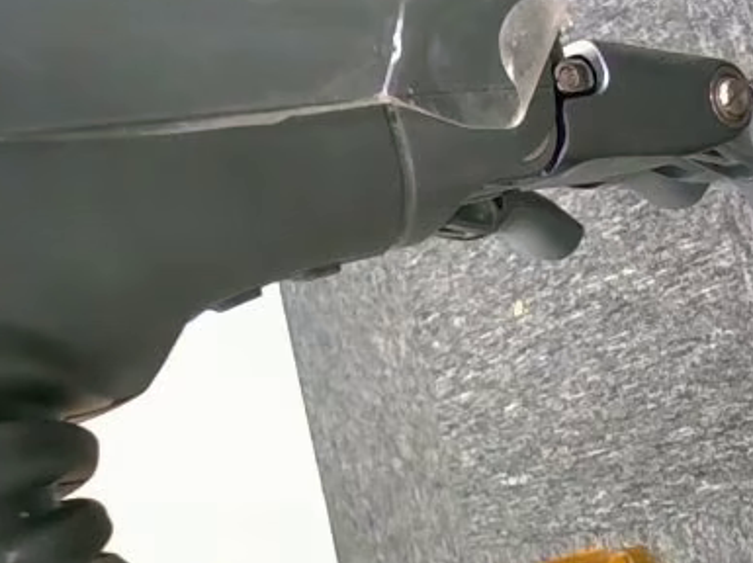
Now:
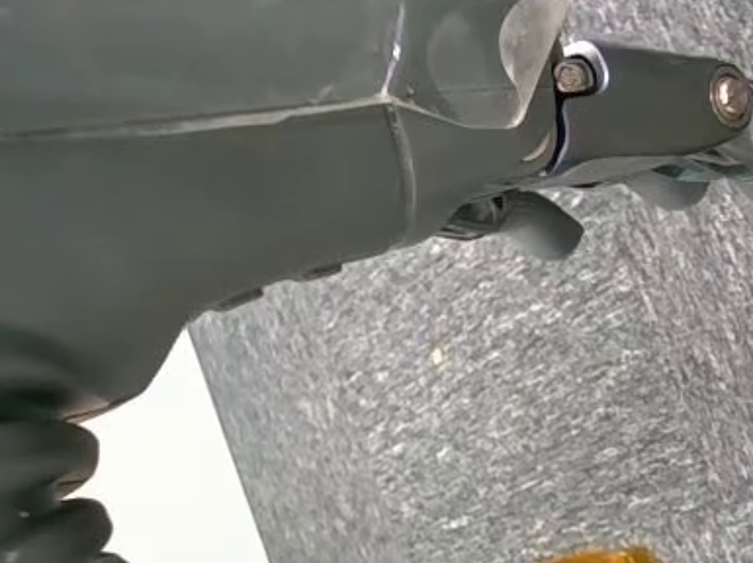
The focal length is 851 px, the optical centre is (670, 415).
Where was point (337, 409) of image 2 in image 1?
[409, 348]
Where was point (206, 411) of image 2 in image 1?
[281, 333]
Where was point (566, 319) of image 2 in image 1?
[658, 288]
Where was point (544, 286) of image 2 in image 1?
[640, 250]
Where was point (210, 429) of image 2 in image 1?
[281, 350]
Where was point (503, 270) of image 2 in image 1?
[599, 228]
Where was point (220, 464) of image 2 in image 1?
[286, 386]
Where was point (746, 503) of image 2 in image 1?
out of view
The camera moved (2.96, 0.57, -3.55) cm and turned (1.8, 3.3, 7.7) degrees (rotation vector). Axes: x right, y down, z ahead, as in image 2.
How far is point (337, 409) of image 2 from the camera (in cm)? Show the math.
Same point in image 1: (409, 348)
Lens distortion: small
With the camera's turn undone = (409, 348) rotated by (-1.8, -3.3, -7.7) degrees = (350, 413)
Shift in x = 350 − 337 = 13 px
Pixels from centre = 350 − 670 = -320 px
Depth = (focal length × move right − pixels from centre × move ahead) ÷ shift = (851 × 2.96 − (-320) × (-3.55)) ÷ 13 = (2518.96 − 1136) ÷ 13 = 1382.96 ÷ 13 = 106.4 cm
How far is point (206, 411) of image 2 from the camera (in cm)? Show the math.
Same point in image 1: (281, 333)
Lens distortion: small
With the camera's turn undone = (281, 333) rotated by (-1.8, -3.3, -7.7) degrees = (215, 415)
Shift in x = 215 − 206 = 9 px, too small to triangulate
Depth ≈ 120.5 cm
